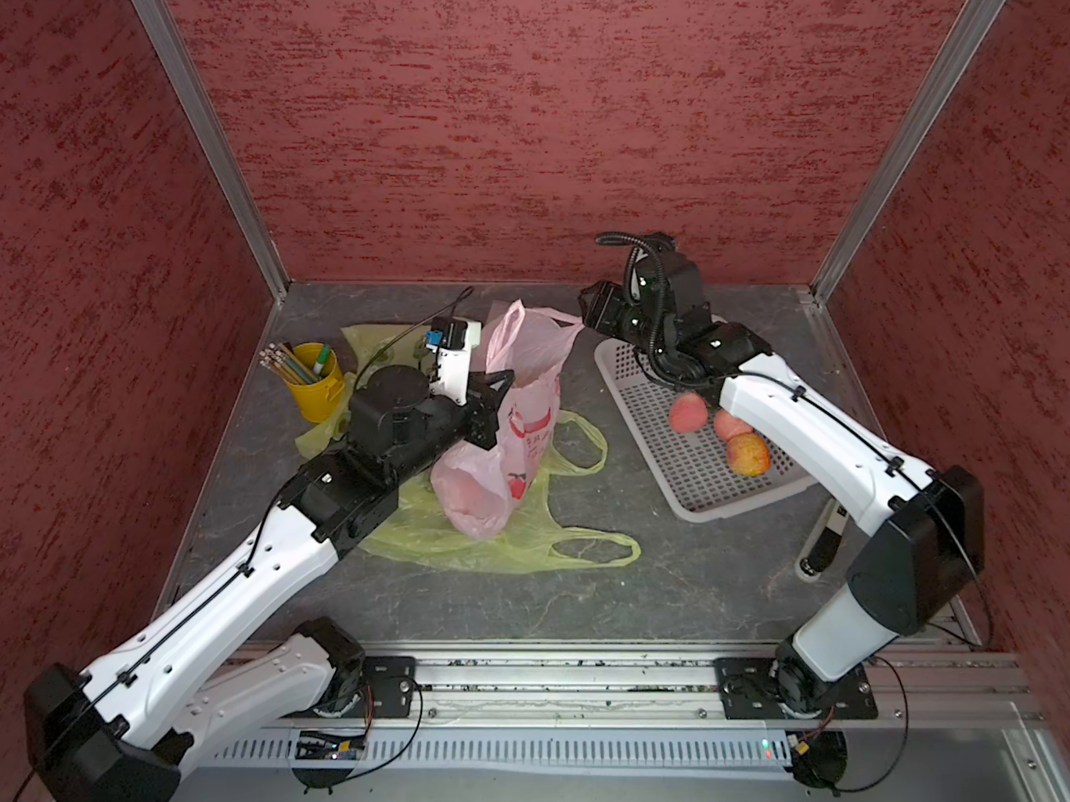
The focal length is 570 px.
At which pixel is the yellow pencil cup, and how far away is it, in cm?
(320, 398), 95.5 cm
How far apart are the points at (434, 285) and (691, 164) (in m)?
0.578
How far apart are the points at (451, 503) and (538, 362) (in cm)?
25.6
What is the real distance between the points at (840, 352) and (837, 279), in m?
0.159
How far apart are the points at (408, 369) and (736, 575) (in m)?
0.627
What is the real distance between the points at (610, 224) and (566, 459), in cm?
47.7
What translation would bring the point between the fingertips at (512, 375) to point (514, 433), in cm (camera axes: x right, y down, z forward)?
0.2, 7.6, 3.0
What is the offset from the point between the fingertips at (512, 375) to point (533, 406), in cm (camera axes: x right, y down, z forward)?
2.7, 4.6, 7.0
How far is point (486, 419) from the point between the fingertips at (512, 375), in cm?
10.8
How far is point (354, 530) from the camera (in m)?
0.504
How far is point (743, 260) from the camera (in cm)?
119.8
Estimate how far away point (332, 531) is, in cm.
48.3
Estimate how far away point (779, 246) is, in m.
1.192
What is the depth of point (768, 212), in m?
1.116
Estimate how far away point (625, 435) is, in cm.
89.7
